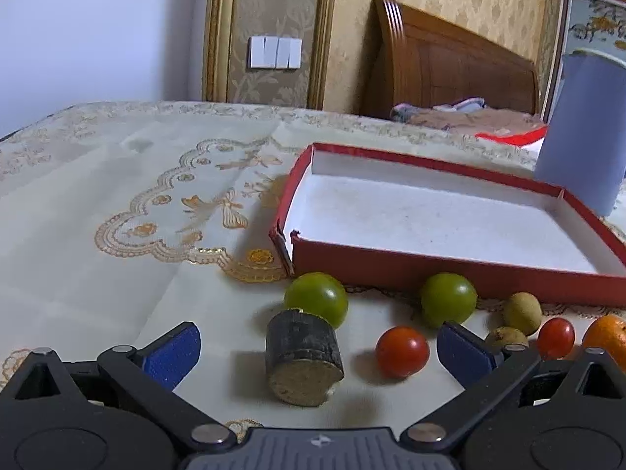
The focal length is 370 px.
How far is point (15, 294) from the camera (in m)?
0.17
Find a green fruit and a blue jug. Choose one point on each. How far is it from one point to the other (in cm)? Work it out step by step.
Green fruit: pixel (318, 294), depth ≈ 18.4 cm
Blue jug: pixel (586, 154), depth ≈ 40.5 cm
Offset across the image ≈ 39.9 cm
Depth offset = 40.5 − 18.4 = 22.1 cm
Total distance = √(offset across the image² + depth offset²) = √(39.9² + 22.1²) = 45.6 cm
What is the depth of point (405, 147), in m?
0.53
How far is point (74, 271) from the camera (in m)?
0.21
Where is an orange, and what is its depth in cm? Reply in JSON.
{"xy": [608, 332], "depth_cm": 16.9}
